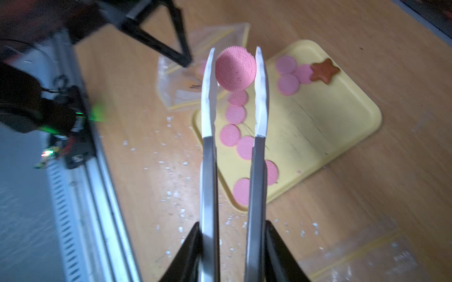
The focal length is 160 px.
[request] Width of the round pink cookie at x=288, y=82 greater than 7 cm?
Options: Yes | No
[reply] No
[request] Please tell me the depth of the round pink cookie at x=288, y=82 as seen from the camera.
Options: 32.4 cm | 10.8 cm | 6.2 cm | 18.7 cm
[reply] 32.4 cm
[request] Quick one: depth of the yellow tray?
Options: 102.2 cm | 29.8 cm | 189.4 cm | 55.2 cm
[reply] 29.8 cm
